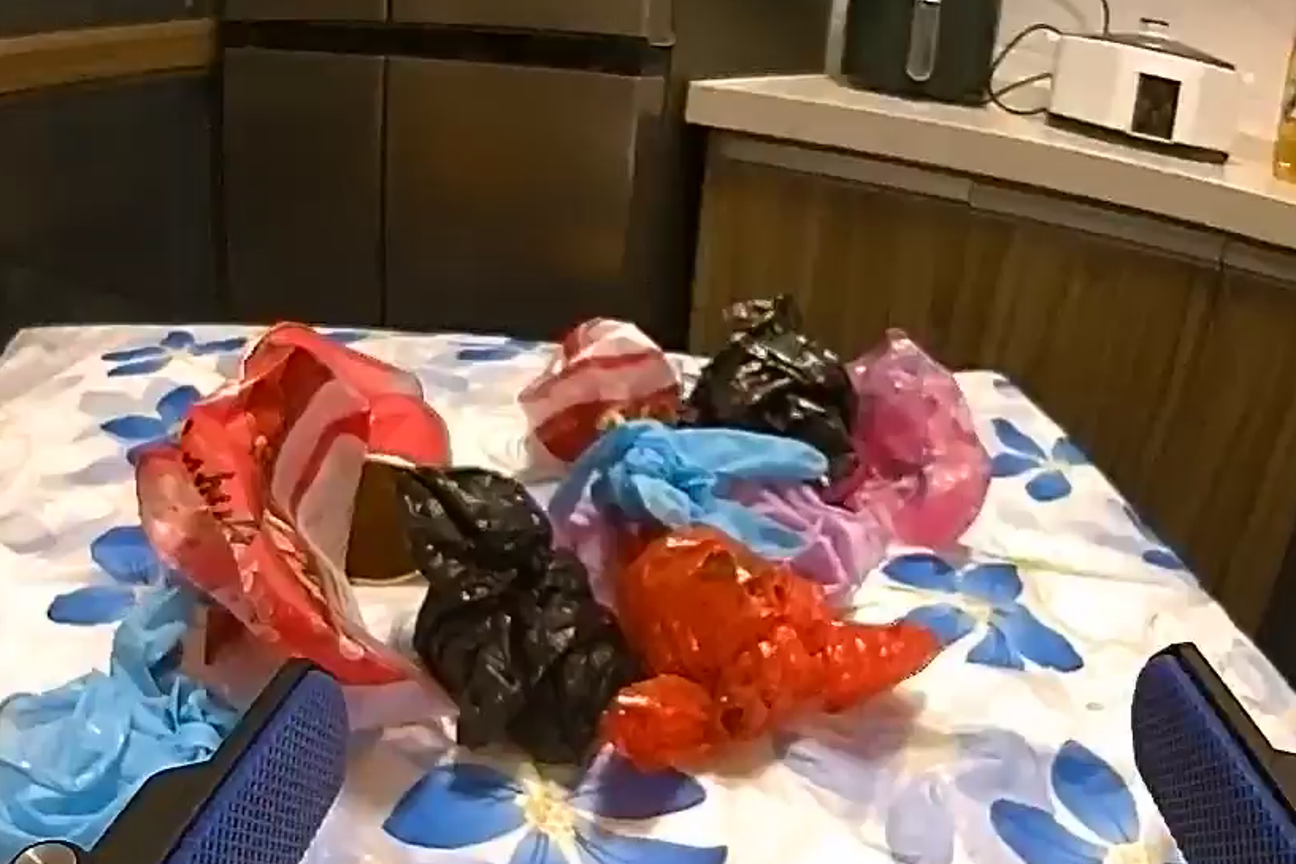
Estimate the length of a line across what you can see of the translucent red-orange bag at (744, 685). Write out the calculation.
Real span: about 6.9 cm
Endpoints: (715, 751), (795, 573)
Span in pixels = sqrt((795 - 715)^2 + (751 - 573)^2) = 195 px
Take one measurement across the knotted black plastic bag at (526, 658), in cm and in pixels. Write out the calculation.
Real span: about 11.5 cm
Endpoints: (425, 468), (583, 765)
Span in pixels = sqrt((583 - 425)^2 + (765 - 468)^2) = 336 px
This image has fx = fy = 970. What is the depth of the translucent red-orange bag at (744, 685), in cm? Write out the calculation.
Depth = focal length * real span / span in pixels = 970 * 6.9 / 195 = 34.3 cm
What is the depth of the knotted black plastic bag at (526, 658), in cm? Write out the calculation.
Depth = focal length * real span / span in pixels = 970 * 11.5 / 336 = 33.2 cm
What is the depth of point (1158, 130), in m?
1.151
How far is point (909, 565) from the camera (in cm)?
45.3
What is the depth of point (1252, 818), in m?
0.080
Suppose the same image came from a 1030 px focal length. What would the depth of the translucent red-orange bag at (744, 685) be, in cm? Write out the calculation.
Depth = focal length * real span / span in pixels = 1030 * 6.9 / 195 = 36.4 cm
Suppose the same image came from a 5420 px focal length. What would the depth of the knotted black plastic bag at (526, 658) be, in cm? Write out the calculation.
Depth = focal length * real span / span in pixels = 5420 * 11.5 / 336 = 185.5 cm
